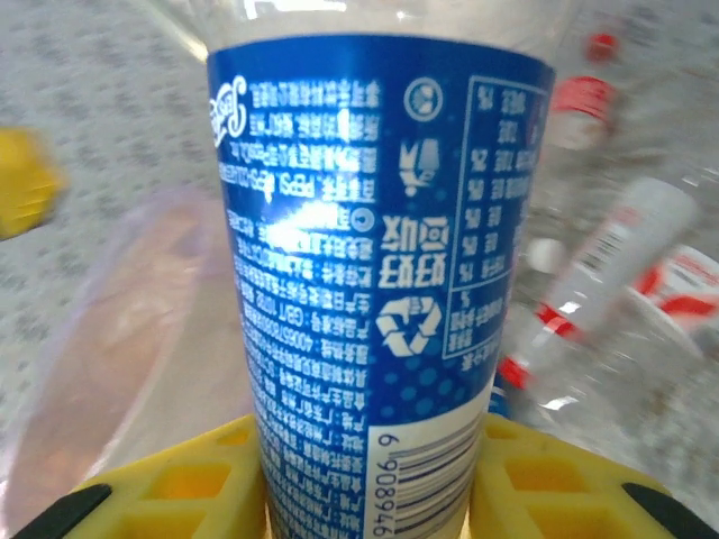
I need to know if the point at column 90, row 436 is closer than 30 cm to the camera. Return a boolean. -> false
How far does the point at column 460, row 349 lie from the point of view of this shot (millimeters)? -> Roughly 52 mm from the viewpoint.
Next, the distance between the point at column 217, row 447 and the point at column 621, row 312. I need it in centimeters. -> Straight line: 39.1 cm.
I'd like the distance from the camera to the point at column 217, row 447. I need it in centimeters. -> Maybe 7.5 cm.
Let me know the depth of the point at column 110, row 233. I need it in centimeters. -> Around 76.9 cm.
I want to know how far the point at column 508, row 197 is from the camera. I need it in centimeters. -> 5.0 cm from the camera.
